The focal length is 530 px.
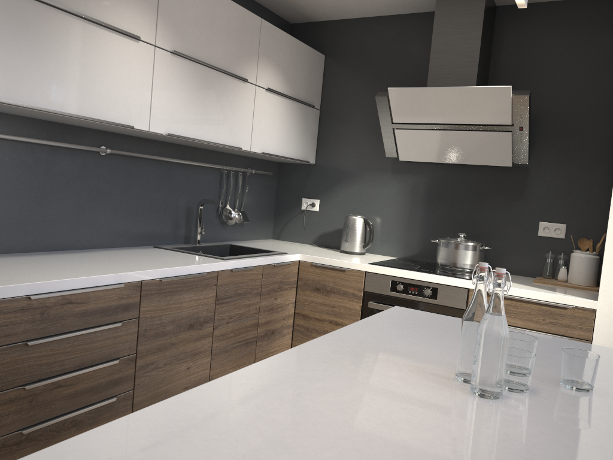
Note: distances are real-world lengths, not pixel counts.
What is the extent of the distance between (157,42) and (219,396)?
6.57ft

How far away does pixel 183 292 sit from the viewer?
243 cm

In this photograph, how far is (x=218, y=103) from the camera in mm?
2918

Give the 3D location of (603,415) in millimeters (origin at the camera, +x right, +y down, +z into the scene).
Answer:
(587, 368, 1051)

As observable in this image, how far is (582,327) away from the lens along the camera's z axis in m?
2.56

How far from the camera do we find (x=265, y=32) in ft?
10.6

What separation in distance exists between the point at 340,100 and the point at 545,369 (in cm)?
285

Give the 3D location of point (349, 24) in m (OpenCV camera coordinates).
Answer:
(0.31, -1.47, 3.80)

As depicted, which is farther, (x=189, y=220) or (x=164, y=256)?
(x=189, y=220)

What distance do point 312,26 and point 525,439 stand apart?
11.8 feet

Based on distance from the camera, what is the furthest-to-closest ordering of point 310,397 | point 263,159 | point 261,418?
1. point 263,159
2. point 310,397
3. point 261,418

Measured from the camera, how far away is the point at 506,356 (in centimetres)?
108

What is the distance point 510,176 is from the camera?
10.8 feet

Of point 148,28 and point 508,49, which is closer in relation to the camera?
point 148,28

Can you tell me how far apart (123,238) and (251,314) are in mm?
804

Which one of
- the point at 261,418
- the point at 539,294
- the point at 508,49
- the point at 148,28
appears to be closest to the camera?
the point at 261,418

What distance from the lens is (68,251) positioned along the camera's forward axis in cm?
253

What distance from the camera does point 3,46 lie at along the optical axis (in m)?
1.88

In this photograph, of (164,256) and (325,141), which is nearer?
(164,256)

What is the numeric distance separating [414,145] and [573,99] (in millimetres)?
944

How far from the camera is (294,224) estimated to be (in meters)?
4.05

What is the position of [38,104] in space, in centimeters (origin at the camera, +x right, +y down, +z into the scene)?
(-102, -48, 202)

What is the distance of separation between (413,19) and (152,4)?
1853 mm
